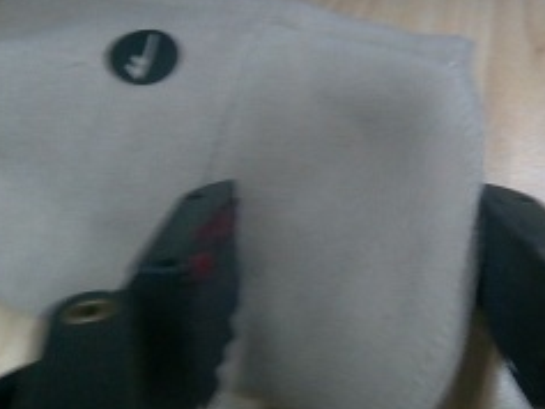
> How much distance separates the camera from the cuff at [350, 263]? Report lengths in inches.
3.7 in
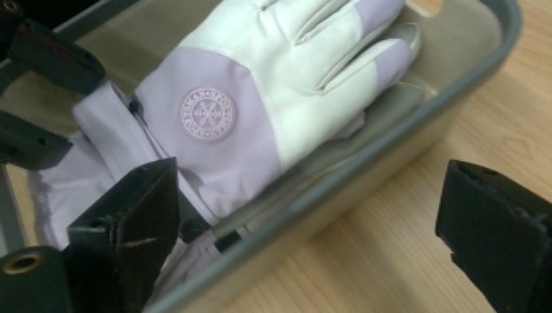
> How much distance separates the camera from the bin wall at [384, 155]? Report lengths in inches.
6.2 in
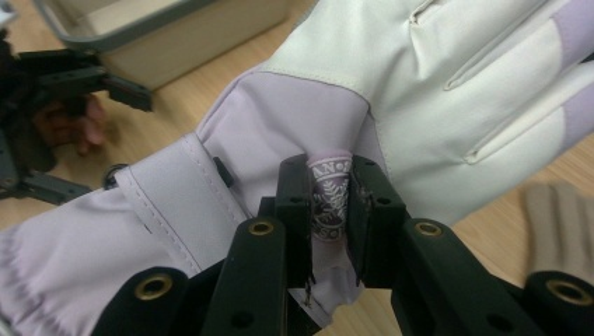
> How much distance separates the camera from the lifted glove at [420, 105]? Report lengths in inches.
5.7 in
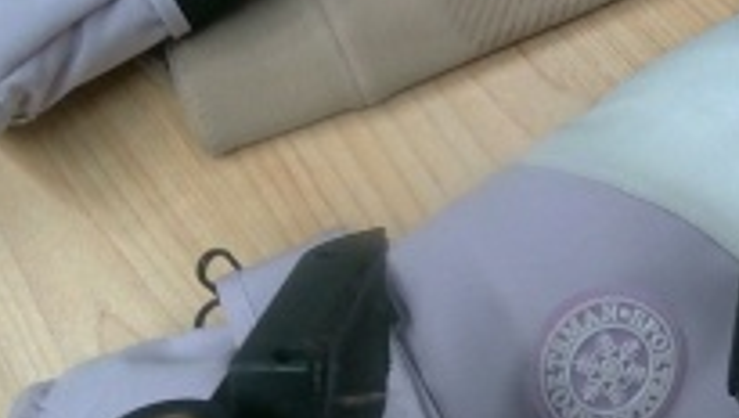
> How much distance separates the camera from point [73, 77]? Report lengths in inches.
7.9 in
